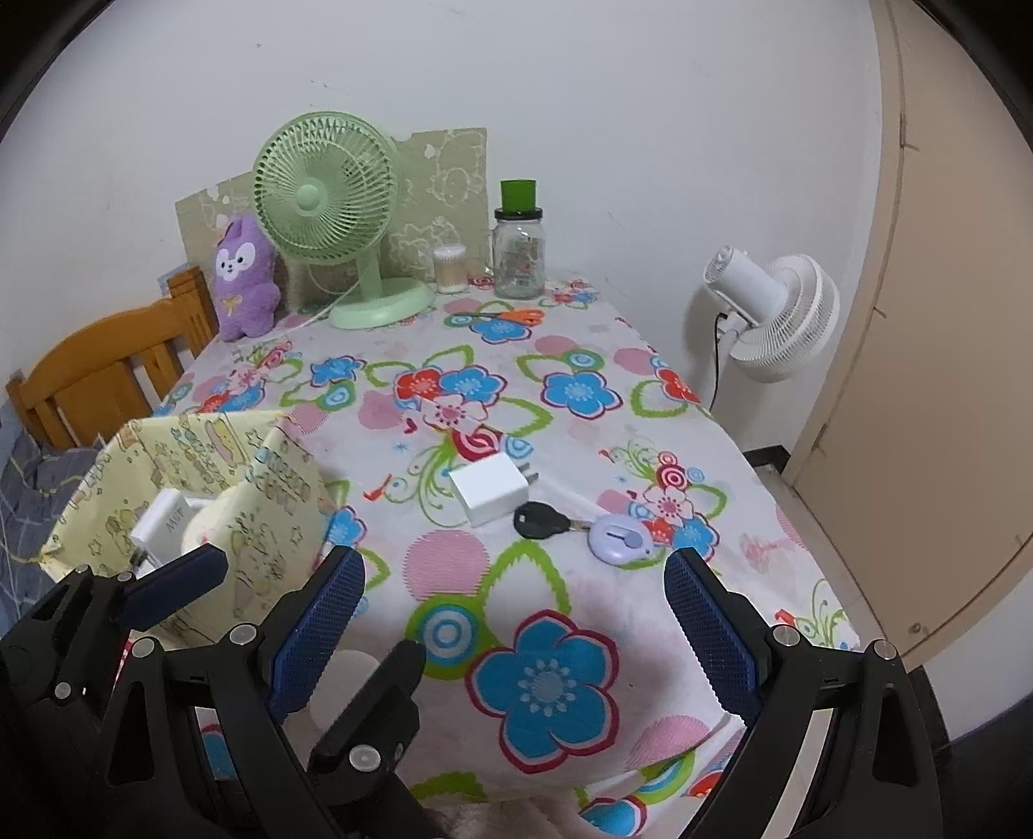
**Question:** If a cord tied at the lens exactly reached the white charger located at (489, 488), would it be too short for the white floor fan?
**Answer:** Yes

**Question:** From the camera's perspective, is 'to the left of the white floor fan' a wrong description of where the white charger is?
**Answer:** No

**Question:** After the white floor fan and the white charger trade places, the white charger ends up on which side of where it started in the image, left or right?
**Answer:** Right

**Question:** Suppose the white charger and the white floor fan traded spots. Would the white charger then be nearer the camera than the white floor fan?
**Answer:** No

